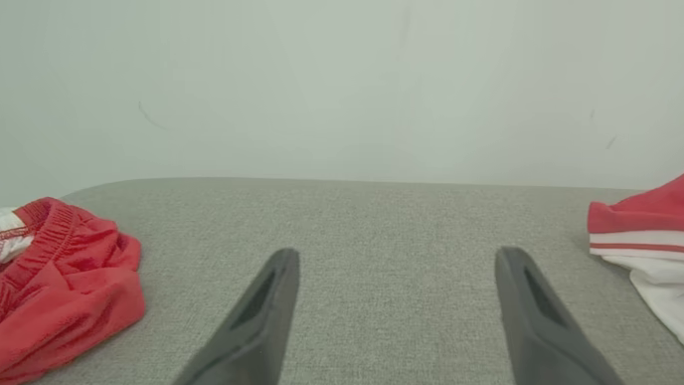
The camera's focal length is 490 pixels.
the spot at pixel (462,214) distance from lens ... 382 mm
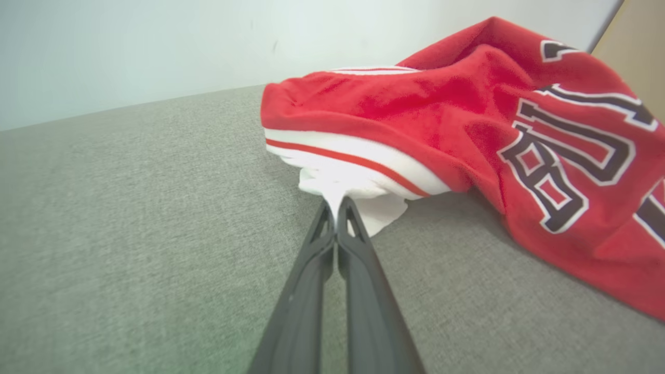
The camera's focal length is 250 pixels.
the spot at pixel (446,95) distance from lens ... 150 mm
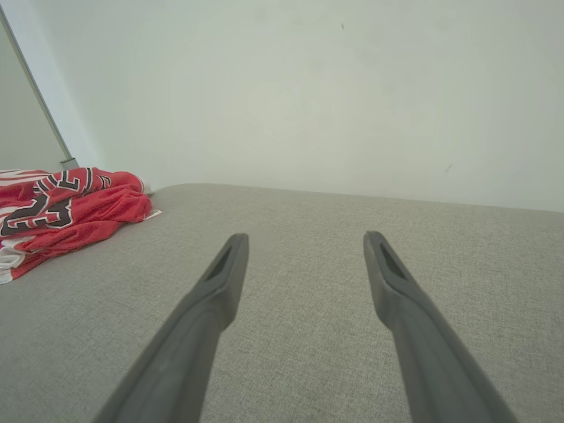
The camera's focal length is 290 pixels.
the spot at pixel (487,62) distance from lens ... 404 mm
